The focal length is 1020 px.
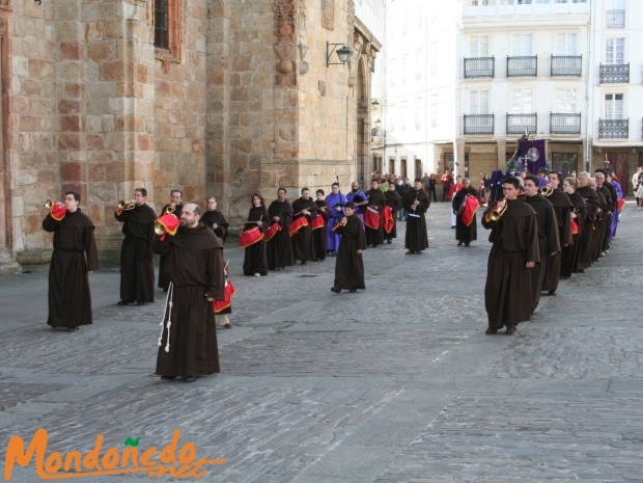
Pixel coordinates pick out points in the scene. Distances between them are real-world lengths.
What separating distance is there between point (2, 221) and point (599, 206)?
1090 cm

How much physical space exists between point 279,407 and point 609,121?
1913 inches

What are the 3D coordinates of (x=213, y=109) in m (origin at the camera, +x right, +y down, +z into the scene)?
(-2.58, -3.14, 24.41)

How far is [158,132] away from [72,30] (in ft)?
12.8

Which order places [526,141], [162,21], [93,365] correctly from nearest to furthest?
[93,365] < [162,21] < [526,141]

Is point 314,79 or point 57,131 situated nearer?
point 57,131

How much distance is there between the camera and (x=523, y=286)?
38.8 ft

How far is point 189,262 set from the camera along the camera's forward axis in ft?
31.8

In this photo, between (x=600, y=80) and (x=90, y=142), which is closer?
(x=90, y=142)

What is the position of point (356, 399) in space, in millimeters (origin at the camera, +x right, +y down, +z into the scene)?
(291, 1323, 8594)

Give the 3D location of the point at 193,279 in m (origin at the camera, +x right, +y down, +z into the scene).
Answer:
(-1.21, 0.36, 9.67)

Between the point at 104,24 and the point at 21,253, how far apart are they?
4.36m

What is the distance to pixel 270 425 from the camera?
779 centimetres

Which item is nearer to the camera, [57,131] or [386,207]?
[57,131]

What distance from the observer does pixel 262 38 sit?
79.7 ft

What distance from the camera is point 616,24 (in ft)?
178

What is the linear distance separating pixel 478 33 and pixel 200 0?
33.7m

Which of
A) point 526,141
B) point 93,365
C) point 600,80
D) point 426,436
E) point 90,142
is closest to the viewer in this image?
point 426,436

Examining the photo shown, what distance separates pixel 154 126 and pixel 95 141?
6.16ft

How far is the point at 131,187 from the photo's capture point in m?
18.6

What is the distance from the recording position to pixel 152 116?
19.1 meters

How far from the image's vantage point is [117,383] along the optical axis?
954cm

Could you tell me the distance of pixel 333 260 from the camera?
22.3 metres
